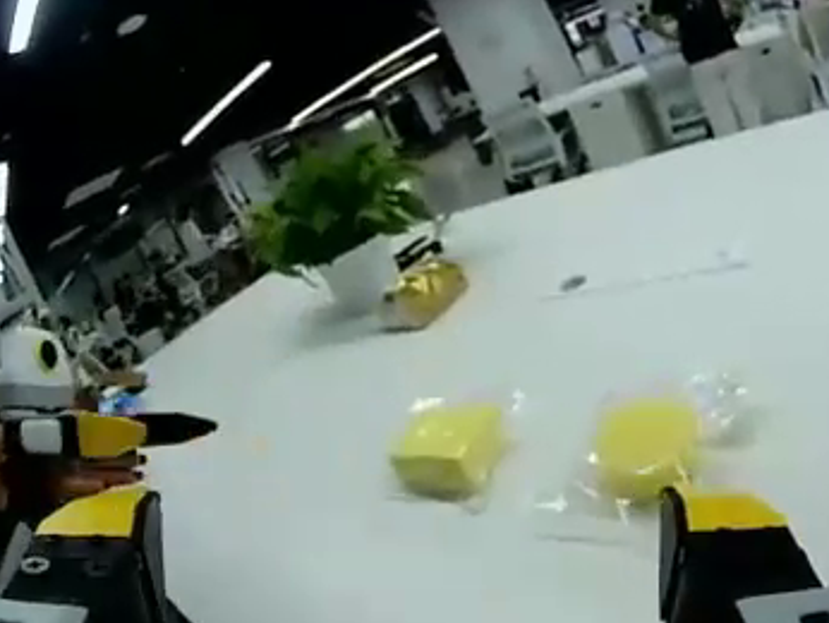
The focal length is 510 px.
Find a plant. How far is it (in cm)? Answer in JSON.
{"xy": [343, 197], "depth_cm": 91.4}
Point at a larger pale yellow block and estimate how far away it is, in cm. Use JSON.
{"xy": [444, 456], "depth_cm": 39.3}
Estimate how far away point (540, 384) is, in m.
0.495
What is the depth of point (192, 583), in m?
0.416
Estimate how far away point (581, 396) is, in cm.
44.3
